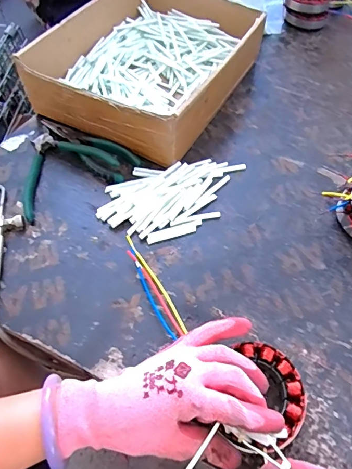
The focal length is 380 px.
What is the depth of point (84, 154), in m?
0.47
